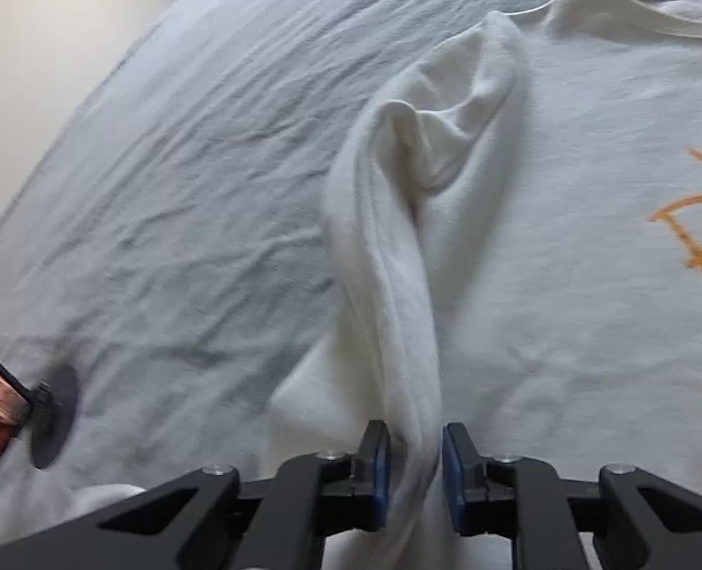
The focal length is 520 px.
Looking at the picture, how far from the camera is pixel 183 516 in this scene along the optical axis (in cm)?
7.4

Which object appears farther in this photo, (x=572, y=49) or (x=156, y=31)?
(x=156, y=31)

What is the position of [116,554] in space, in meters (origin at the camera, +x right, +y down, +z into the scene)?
(-0.034, 0.037, 0.060)

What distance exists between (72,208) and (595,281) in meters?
0.632

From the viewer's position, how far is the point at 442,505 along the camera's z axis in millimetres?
131

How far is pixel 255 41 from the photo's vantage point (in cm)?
53.4

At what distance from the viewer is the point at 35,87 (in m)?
1.453

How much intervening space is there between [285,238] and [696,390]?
0.686ft

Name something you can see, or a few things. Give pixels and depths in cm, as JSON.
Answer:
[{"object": "bed", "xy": [235, 121], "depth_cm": 41.8}, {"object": "sleeve", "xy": [405, 235], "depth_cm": 18.0}, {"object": "sweatshirt", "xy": [651, 138], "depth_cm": 17.9}, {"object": "stand", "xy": [54, 416], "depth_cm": 33.8}]

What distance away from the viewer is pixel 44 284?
505 mm

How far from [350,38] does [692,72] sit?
0.278 meters

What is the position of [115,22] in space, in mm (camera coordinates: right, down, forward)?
(-933, -1009, 1682)

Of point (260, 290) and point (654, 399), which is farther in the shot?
point (260, 290)

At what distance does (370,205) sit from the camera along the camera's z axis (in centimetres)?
17.0

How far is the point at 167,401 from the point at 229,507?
0.619 feet

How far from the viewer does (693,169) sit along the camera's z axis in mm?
161

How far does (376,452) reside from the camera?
11.3 cm

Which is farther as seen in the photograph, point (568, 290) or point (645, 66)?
point (645, 66)
